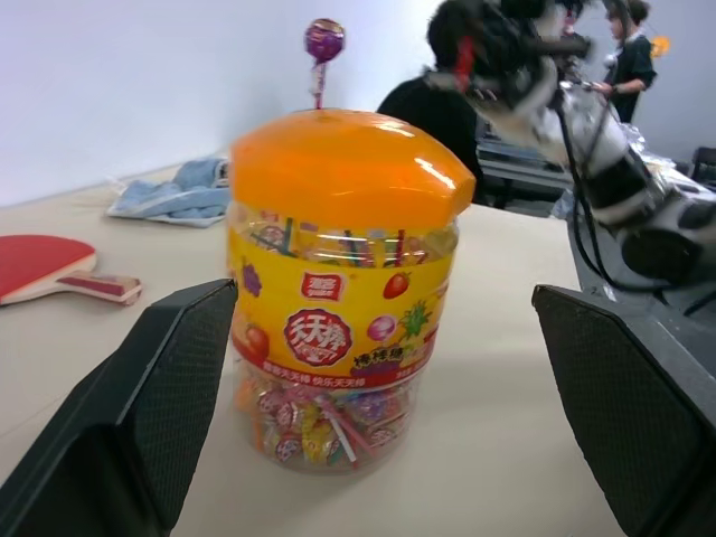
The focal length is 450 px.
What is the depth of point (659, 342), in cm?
6.7
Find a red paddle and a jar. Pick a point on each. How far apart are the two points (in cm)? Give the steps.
Red paddle: pixel (58, 263), depth ≈ 41.3 cm
Jar: pixel (349, 198), depth ≈ 18.8 cm
Gap across the image ≈ 27.8 cm
Depth gap = 41.3 − 18.8 = 22.5 cm
Distance = √(gap across the image² + depth gap²) = √(27.8² + 22.5²) = 35.8 cm
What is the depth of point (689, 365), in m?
0.063
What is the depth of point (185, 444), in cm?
7.2
